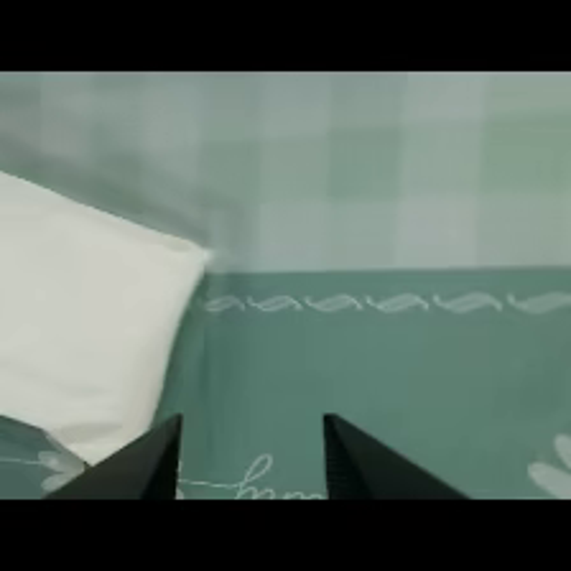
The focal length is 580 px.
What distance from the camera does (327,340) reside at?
33.7 cm

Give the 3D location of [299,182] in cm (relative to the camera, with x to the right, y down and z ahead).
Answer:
(3.0, -7.7, 33.5)

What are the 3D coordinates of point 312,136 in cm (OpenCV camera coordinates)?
(3.6, -10.2, 32.9)

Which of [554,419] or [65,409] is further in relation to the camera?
[65,409]

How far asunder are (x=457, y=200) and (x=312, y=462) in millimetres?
170

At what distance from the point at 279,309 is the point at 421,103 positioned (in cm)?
13.6

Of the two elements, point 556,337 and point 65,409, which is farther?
point 65,409

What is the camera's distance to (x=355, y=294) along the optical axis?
0.328 metres

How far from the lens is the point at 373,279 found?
32.3 cm

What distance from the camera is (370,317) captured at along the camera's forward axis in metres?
0.326

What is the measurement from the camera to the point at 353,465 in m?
0.159

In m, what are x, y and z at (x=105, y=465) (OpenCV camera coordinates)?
(-0.036, 0.038, 0.149)

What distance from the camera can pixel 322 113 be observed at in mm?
326

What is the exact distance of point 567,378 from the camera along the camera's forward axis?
0.289 m

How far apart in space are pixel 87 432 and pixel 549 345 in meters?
0.291

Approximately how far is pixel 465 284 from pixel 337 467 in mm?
167

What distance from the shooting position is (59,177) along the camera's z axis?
15.76 inches

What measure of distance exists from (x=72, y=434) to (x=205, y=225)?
0.573ft

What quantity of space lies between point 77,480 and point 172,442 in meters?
0.037

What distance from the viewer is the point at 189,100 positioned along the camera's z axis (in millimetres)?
356
